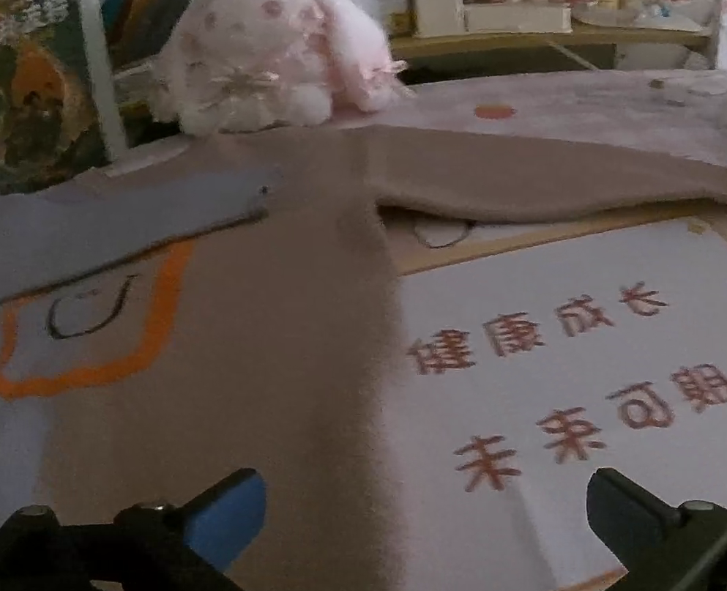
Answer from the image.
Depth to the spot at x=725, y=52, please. 54.4 centimetres
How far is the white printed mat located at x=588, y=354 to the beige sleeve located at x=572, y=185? 15.2 centimetres
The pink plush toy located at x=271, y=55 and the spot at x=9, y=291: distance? 28.9 centimetres
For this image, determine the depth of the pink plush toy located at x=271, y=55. 44.7 centimetres
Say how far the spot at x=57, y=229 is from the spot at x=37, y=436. 21.0 centimetres
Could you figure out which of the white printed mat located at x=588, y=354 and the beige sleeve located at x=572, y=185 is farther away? the beige sleeve
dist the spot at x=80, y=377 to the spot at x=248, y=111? 30.1 centimetres
